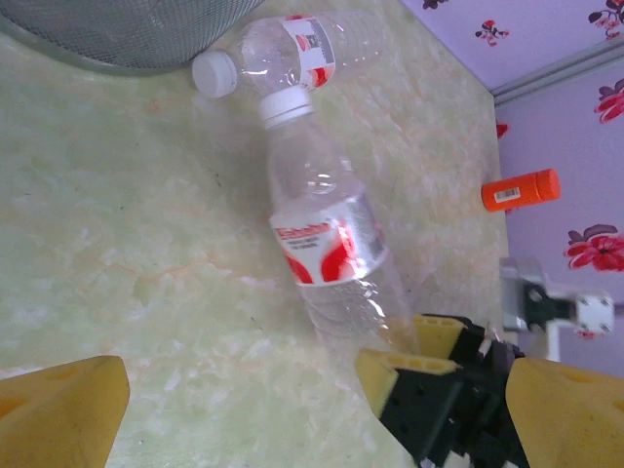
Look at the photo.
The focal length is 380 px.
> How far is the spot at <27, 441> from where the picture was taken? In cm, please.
6.2 cm.
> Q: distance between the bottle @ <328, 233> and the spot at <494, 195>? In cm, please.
52.0 cm.
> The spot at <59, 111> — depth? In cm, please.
23.8 cm.
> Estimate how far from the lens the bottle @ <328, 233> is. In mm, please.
228 mm.
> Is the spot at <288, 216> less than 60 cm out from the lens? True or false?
True.
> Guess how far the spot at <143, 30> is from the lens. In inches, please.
9.2 in.
